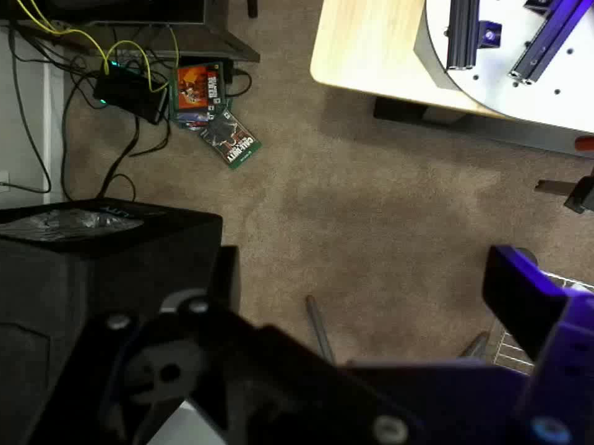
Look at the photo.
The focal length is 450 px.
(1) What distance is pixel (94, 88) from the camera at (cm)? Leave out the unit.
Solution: 148.3
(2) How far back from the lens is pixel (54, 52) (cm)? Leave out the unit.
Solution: 144.9
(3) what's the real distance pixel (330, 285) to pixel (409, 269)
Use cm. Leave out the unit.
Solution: 27.4
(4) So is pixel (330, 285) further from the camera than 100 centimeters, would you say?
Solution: yes
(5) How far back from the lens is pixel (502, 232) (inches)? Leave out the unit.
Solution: 57.6
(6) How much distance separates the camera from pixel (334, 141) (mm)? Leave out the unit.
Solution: 1529
